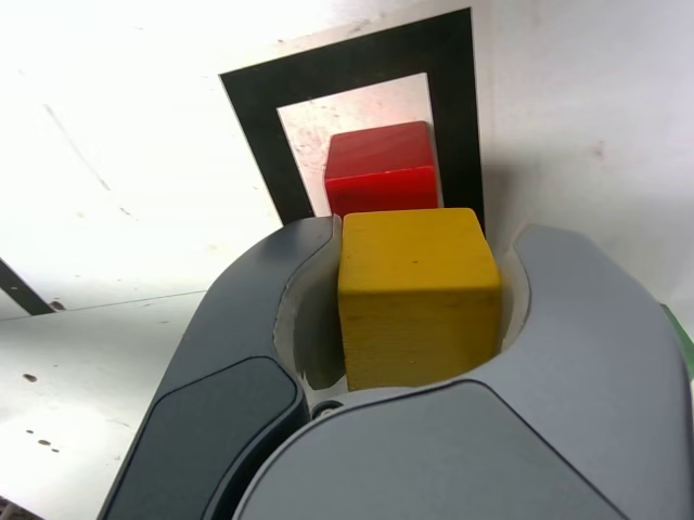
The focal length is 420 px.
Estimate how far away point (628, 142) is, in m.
0.174
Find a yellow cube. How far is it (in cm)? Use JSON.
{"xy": [420, 282], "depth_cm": 10.2}
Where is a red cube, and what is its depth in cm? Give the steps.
Position in the image: (380, 168)
Opposite edges: (324, 173), (433, 164)
Size in the image = sqrt((433 - 324)^2 + (173 - 164)^2) = 109 px
Physical size: about 3.9 cm
Distance from the camera = focal length * physical size / size in the image = 420 * 3.9 / 109 = 15.0 cm
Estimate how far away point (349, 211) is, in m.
0.157
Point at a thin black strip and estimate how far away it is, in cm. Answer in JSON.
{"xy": [435, 46], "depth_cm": 15.6}
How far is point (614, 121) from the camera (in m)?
0.169
